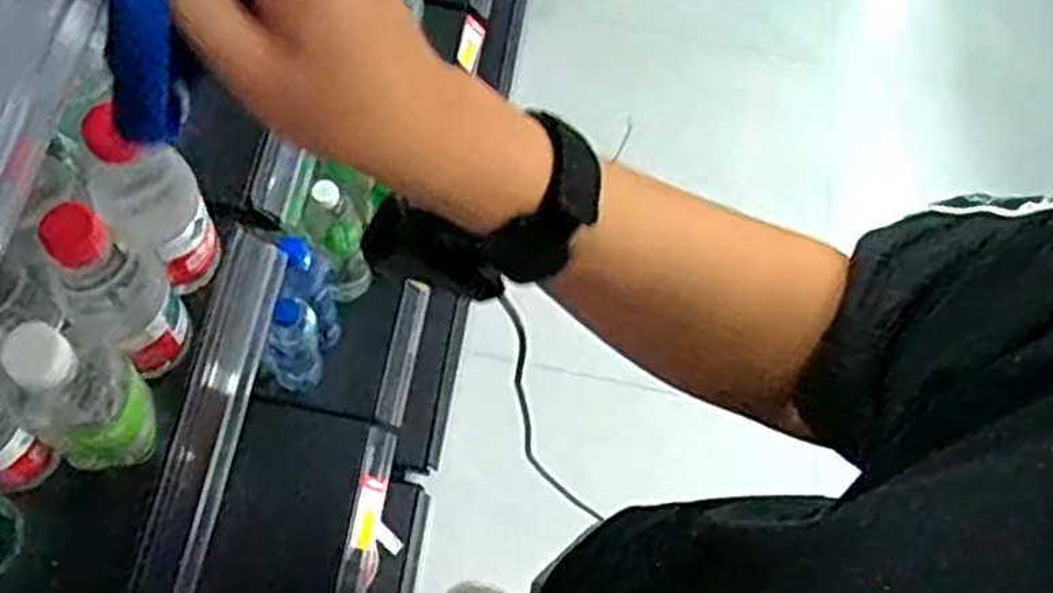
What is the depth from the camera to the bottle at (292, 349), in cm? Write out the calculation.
Opposite edges: (307, 302), (283, 391)
Actual size parallel to the image plane ≈ 11.3 cm
Size in pixels = √((307 - 283)² + (391 - 302)²) = 92 px
Focal length ≈ 900 px
Distance from the camera = focal length × actual size / size in pixels = 900 × 11.3 / 92 = 110.5 cm
